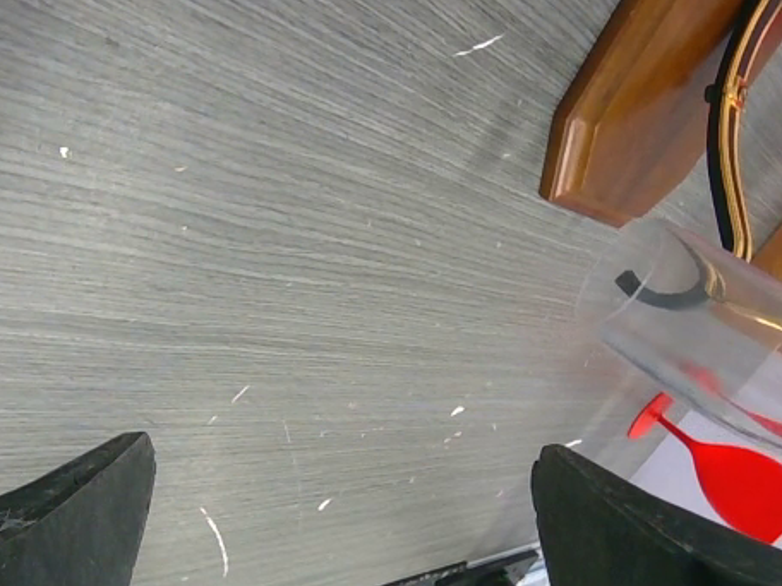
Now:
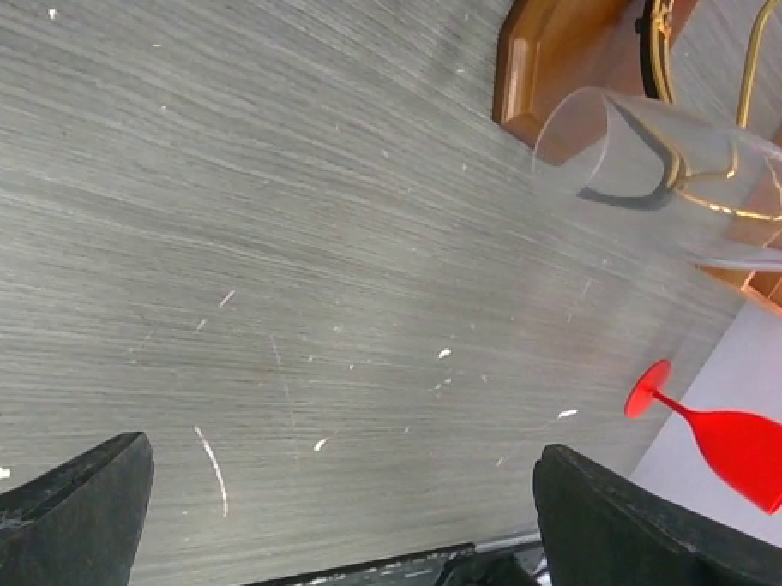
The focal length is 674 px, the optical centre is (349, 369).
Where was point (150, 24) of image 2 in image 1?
[173, 149]
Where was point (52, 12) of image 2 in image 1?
[64, 151]
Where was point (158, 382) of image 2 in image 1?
[164, 476]
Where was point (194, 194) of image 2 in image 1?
[212, 305]
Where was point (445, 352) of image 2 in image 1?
[458, 409]
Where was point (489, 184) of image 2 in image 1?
[523, 256]
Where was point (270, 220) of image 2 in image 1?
[291, 319]
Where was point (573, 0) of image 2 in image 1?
[637, 82]
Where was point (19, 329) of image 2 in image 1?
[21, 450]
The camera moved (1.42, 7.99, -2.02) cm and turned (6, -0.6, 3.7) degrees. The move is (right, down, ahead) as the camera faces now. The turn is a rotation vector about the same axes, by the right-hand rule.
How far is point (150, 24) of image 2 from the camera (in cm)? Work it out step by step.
Match in image 1: (173, 149)
Lens distortion: small
Without the rotation = (173, 149) rotated by (-6, 0.6, -3.7) degrees = (174, 236)
Disparity in y = 236 − 24 = 212 px
Pixels from centre = 236 − 369 = -133 px
Depth = (focal length × move down − pixels from centre × move ahead) ÷ disparity = (674 × 7.99 − (-133) × (-2.02)) ÷ 212 = (5385.26 − 268.66) ÷ 212 = 5116.6 ÷ 212 = 24.1 cm
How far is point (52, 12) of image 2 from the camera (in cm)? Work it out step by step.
Match in image 1: (64, 151)
Lens distortion: small
Without the rotation = (64, 151) rotated by (-6, 0.6, -3.7) degrees = (69, 245)
Disparity in y = 245 − 12 = 233 px
Pixels from centre = 245 − 369 = -124 px
Depth = (focal length × move down − pixels from centre × move ahead) ÷ disparity = (674 × 7.99 − (-124) × (-2.02)) ÷ 233 = (5385.26 − 250.48) ÷ 233 = 5134.78 ÷ 233 = 22.0 cm
